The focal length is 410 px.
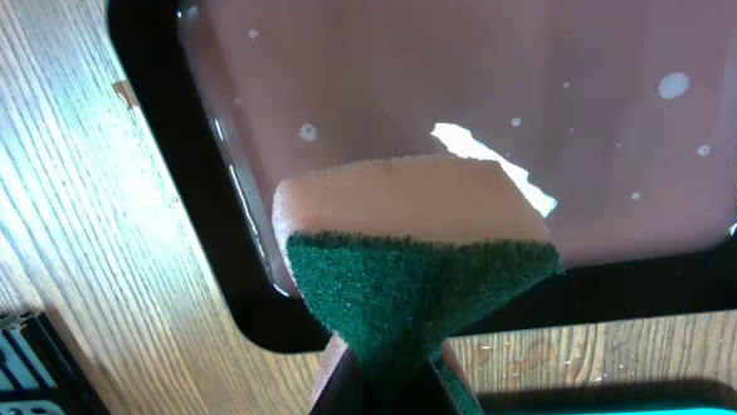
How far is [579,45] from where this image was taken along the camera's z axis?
0.569 ft

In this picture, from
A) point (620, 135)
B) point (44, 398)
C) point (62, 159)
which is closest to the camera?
point (620, 135)

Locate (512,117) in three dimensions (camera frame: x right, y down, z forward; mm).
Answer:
(68, -42, 190)

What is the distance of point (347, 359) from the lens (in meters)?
0.081

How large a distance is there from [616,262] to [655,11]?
0.123 meters

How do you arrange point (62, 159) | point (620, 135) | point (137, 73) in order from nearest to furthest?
point (137, 73)
point (620, 135)
point (62, 159)

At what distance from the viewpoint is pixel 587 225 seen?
0.209 meters

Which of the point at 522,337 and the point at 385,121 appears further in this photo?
the point at 522,337

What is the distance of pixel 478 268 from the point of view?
0.235 feet

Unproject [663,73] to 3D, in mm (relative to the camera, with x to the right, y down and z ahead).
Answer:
(130, -59, 174)

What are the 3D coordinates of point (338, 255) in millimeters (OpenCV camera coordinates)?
(-5, 8, 68)

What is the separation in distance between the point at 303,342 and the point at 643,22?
0.218 meters

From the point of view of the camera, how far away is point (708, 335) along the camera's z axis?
235 mm

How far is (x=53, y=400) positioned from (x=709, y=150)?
424 mm

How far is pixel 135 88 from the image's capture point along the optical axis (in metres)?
0.164

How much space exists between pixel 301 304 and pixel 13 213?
0.580 ft

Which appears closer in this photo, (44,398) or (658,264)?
(658,264)

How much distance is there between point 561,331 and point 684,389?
0.323 feet

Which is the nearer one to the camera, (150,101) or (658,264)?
(150,101)

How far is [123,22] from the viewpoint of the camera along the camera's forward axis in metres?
0.161

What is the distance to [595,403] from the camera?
26.7 cm

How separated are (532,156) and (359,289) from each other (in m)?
0.156

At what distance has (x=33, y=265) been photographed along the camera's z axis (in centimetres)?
26.0
